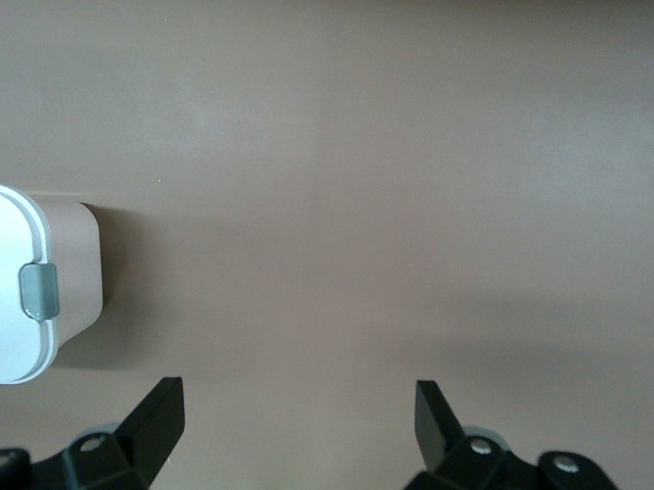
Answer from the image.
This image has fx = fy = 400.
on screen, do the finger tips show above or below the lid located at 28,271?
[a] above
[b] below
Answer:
[b]
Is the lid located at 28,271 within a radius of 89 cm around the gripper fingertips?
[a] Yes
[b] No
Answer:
[a]
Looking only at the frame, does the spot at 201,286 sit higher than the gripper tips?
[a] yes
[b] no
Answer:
[a]
